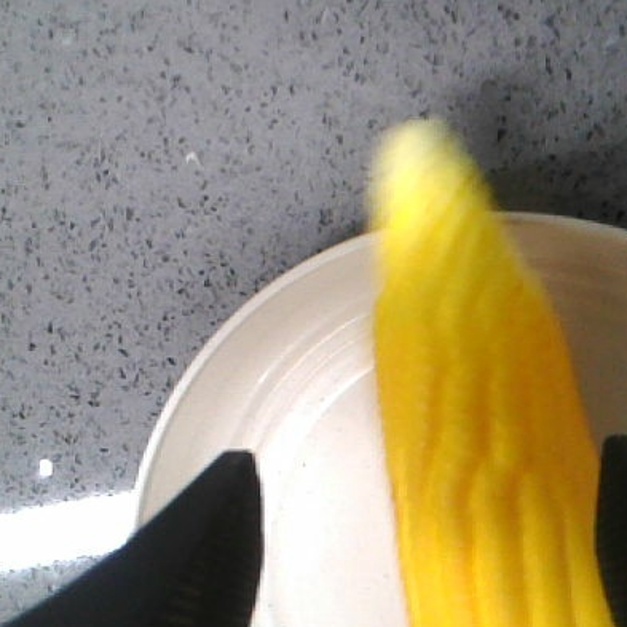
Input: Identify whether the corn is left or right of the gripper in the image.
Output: right
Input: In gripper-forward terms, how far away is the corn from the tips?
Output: 2.9 centimetres
